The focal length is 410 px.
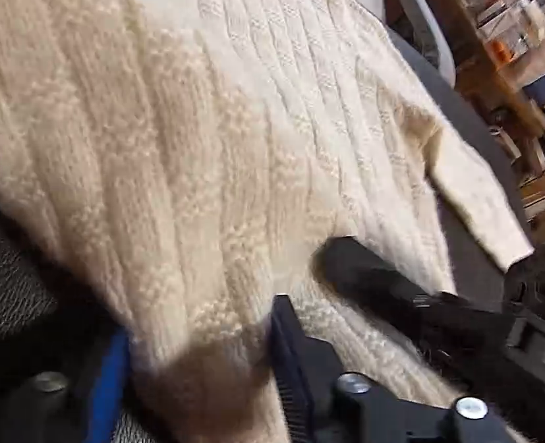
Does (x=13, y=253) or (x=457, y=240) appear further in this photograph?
(x=457, y=240)

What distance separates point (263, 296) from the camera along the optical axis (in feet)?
0.411

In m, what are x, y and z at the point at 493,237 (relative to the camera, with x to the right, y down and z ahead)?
(0.245, 0.021, 0.398)

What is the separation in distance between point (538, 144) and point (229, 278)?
5.564 ft

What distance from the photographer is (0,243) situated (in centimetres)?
10.9

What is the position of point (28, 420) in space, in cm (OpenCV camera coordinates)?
(-4.4, 3.9, 6.0)

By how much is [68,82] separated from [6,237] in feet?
0.188

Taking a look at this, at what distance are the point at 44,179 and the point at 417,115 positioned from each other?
28.0cm

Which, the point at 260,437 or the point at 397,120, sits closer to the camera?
the point at 260,437

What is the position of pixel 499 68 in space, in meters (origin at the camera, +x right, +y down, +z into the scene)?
(0.665, -0.410, 0.967)

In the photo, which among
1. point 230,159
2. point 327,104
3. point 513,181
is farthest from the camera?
point 513,181

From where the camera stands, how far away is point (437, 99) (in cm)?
46.4

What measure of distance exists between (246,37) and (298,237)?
0.118 meters

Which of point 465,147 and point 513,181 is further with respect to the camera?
point 513,181

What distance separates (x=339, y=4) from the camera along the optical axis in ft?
0.980

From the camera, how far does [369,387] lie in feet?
0.277

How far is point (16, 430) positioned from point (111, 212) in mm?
60

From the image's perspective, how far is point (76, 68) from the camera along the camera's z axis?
0.303 feet

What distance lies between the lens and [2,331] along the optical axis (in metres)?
0.100

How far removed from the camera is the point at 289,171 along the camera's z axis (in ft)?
0.447

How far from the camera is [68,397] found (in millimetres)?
72

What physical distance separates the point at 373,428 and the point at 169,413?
7.4cm

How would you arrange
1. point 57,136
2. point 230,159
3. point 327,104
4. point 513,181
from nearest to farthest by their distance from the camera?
point 57,136
point 230,159
point 327,104
point 513,181
